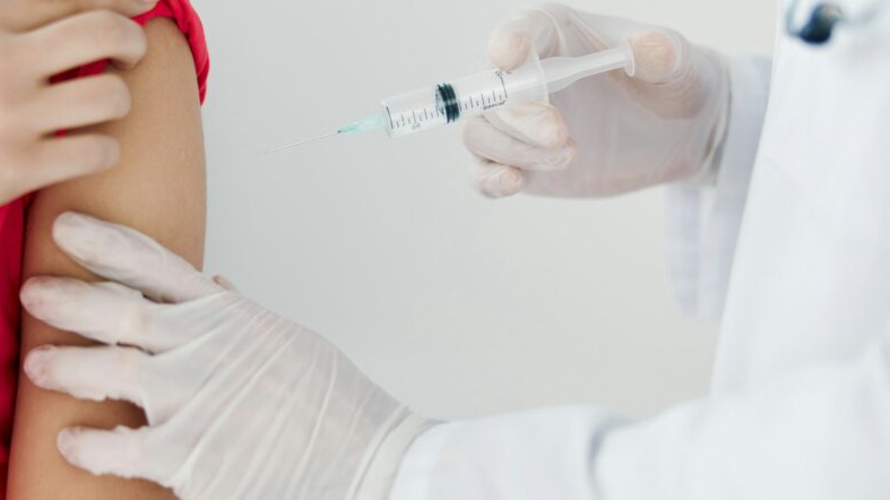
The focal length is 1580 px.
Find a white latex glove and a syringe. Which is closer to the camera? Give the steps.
White latex glove: at (219, 397), depth ≈ 63.7 cm
Syringe: at (483, 93), depth ≈ 70.9 cm
Depths: 63.7 < 70.9
Closer: white latex glove
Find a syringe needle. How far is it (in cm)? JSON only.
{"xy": [301, 143], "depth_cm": 70.0}
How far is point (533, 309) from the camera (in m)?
1.03
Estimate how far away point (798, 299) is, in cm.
66.3
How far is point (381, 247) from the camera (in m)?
1.05
